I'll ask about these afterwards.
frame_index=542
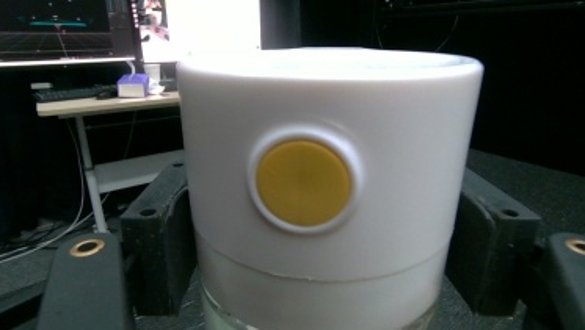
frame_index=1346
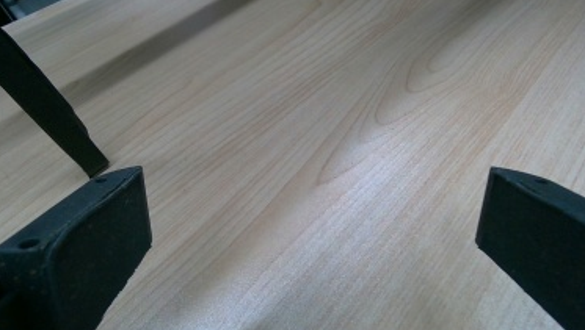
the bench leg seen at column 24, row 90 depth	0.13 meters.
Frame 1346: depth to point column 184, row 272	0.13 meters.
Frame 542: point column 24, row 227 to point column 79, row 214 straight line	0.25 meters.
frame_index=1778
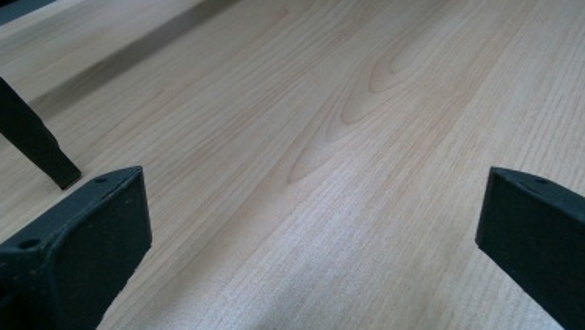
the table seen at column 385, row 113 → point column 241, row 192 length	0.08 meters.
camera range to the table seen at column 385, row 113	0.18 meters.
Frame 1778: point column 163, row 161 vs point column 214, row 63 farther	Point column 214, row 63.
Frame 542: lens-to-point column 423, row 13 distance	1.23 meters.
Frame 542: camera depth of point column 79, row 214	1.73 meters.
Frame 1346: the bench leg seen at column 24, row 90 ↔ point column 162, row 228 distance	0.08 meters.
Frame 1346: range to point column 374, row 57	0.21 meters.
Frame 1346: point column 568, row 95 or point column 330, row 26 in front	Point column 568, row 95.
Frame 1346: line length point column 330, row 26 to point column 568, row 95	0.15 meters.
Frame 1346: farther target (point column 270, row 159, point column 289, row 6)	Point column 289, row 6.
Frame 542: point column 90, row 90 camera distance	1.29 meters.
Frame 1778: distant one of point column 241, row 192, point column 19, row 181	Point column 19, row 181.
